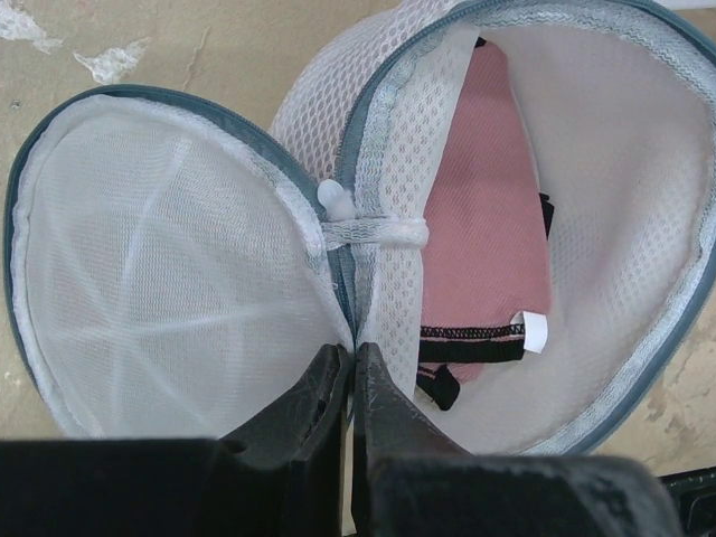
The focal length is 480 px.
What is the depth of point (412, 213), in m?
0.145
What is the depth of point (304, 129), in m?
0.151
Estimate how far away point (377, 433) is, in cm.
7.9
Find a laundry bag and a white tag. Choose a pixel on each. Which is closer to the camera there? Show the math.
Laundry bag: pixel (215, 241), depth ≈ 15.1 cm
White tag: pixel (534, 321), depth ≈ 23.1 cm
Compare the depths: 15.1 < 23.1
Closer: laundry bag
